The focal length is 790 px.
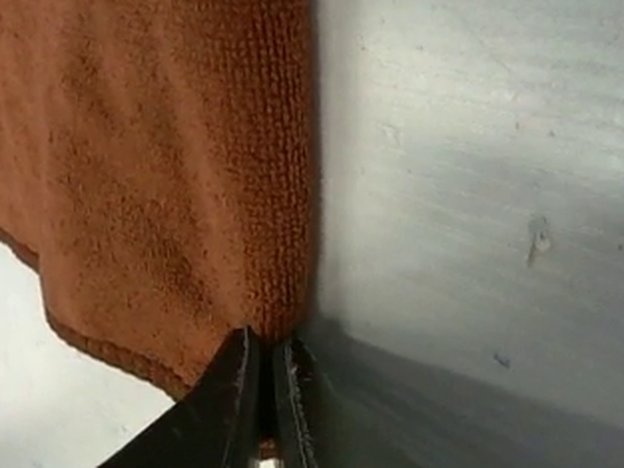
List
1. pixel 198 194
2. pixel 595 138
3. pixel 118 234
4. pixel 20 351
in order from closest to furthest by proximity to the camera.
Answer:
pixel 595 138 → pixel 198 194 → pixel 118 234 → pixel 20 351

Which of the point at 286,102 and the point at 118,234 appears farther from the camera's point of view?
the point at 118,234

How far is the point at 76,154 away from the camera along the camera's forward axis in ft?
0.550

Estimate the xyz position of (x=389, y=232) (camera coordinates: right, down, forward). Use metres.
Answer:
(0.012, 0.000, 0.123)

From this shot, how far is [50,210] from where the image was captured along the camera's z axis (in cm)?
18.0

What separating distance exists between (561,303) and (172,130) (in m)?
0.077

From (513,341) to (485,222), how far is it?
17 mm

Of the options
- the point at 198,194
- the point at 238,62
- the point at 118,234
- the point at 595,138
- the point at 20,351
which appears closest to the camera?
the point at 595,138

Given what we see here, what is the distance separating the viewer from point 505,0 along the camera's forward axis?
96mm

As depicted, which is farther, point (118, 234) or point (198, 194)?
point (118, 234)

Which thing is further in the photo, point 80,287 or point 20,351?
point 20,351

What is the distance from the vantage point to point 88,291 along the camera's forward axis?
0.590 feet

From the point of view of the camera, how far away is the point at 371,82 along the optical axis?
0.382 ft

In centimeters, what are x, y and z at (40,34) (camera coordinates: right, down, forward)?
(-6.0, -4.4, 17.1)

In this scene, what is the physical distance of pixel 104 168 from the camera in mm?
164

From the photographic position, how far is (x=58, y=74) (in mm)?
163

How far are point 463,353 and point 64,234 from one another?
101mm

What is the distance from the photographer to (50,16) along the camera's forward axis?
16.4 cm

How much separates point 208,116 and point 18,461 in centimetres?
29.4

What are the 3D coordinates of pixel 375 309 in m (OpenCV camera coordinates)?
(0.010, 0.013, 0.131)

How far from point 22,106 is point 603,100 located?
0.149 metres

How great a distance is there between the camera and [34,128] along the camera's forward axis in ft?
0.621
